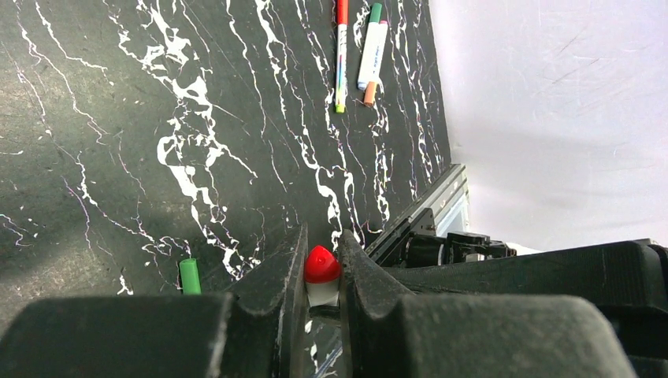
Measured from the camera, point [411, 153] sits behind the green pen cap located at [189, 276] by 11.6 in.
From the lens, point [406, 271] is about 6.0 in away.
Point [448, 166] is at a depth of 26.8 in.
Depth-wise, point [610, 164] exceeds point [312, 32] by 7.8 in.
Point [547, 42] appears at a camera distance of 21.4 in.
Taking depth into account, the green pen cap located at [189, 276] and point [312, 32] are 10.7 in apart.
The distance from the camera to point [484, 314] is 1.3 in.
